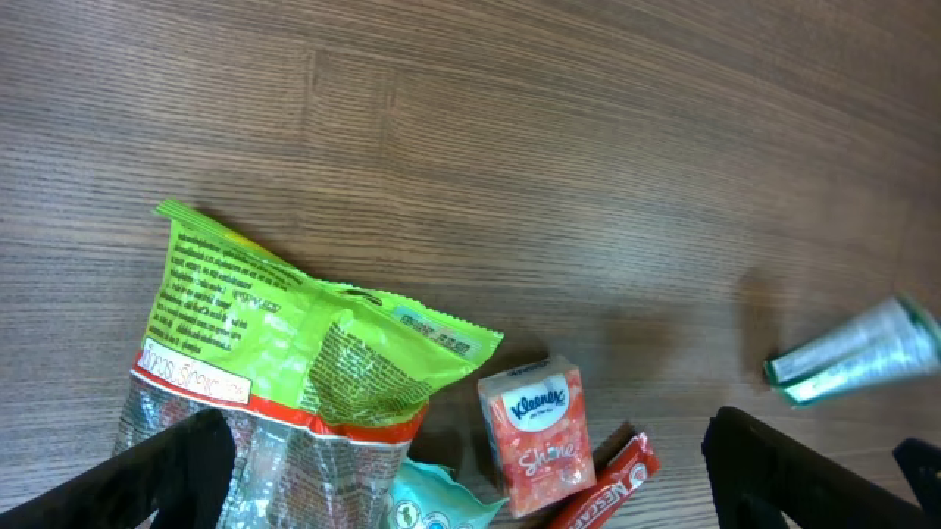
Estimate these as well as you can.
Is the teal packet at <433, 504> positioned to the left or right of the gripper in this frame?
left

In this picture, the green packet at <318, 353> is left of the gripper or right?
left

Sideways, where's the red packet at <531, 396> compared to the fingertips? (Unit: meters)
0.031 metres right

how far forward must the claw go to be level with the teal packet at <433, 504>
(Unit: meters)
0.086 metres

What is the projected distance from the fingertips to the red packet at <531, 396> along the approach direction? (Unit: meters)
0.118 metres

In the gripper's frame, where vertically is the teal packet at <433, 504> compared with the gripper's line of pointing? (Unit: meters)
0.134 metres down

From this vantage point, how far off is the green packet at <318, 353>? (Unit: meters)
0.185 metres

